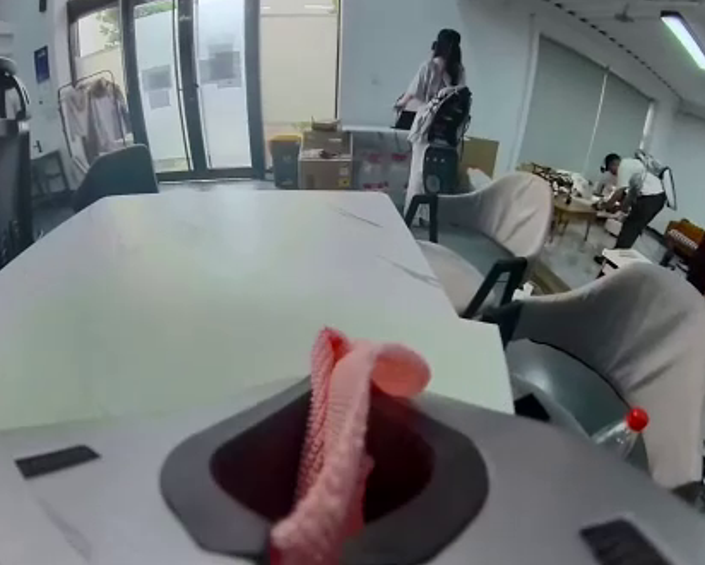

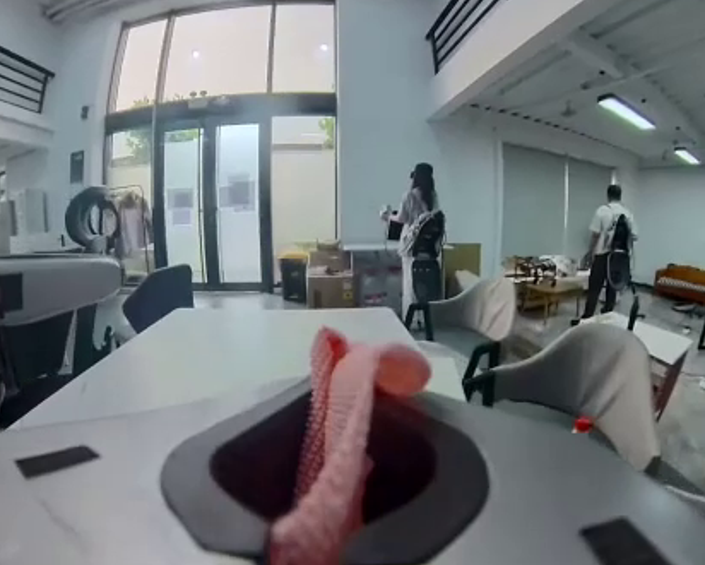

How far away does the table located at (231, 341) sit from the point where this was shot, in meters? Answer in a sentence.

Looking through the camera, the table located at (231, 341) is about 0.59 m away.

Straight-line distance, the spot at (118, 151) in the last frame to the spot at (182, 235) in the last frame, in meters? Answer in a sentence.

The estimated distance from the spot at (182, 235) in the last frame to the spot at (118, 151) in the last frame is 1.72 m.

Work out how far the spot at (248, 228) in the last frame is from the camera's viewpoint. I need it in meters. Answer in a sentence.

The camera sees the spot at (248, 228) in the last frame at a depth of 3.28 m.

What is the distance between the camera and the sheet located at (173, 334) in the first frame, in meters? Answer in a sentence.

By my estimate, the sheet located at (173, 334) in the first frame is 0.21 m from the camera.

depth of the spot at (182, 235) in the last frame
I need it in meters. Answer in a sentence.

Along the camera's viewing axis, the spot at (182, 235) in the last frame is 3.12 m out.

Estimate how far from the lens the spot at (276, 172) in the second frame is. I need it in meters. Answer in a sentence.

From the lens, the spot at (276, 172) in the second frame is about 3.16 m away.

